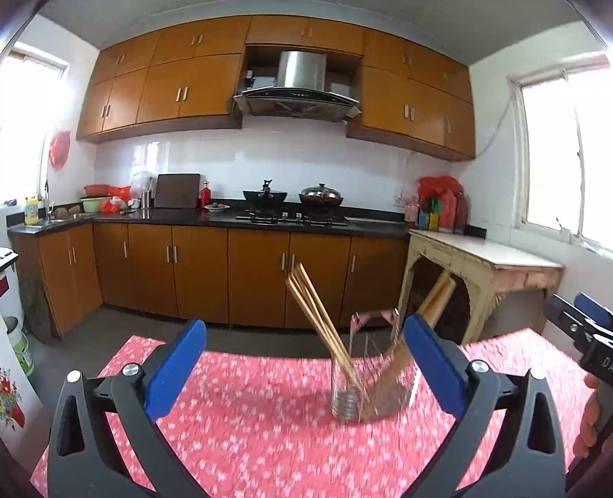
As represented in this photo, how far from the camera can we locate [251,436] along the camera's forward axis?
263 mm

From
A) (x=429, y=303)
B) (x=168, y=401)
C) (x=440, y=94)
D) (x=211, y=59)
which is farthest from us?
(x=440, y=94)

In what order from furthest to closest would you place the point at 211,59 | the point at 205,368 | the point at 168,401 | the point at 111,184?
the point at 111,184
the point at 211,59
the point at 205,368
the point at 168,401

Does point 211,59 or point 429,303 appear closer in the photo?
point 429,303

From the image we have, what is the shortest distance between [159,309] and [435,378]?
1.816 metres

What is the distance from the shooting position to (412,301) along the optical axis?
53.42 inches

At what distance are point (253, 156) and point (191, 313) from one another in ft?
4.271

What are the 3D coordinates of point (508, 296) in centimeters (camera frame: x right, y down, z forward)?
(147.7, 34.9, 125.9)

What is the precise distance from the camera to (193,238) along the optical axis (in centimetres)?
136.2

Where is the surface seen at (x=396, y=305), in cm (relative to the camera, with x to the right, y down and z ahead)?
(65.3, 40.6, 161.3)

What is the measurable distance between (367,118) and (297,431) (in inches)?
68.64

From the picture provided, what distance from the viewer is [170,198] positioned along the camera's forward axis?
5.700ft

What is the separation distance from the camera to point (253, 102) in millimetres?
1416

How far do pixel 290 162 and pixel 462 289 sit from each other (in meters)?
1.564

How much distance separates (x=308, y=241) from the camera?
1.439 metres

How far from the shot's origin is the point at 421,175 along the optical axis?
198.1cm

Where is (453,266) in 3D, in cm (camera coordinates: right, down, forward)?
(69.4, 8.2, 97.8)

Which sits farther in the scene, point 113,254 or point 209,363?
point 113,254

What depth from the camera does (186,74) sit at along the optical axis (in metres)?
1.260

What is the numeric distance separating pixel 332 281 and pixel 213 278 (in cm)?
76.2

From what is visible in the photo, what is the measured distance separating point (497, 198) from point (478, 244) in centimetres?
65.1

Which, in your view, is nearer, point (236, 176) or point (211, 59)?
point (211, 59)

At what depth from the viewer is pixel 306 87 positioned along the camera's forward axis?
1.440 m
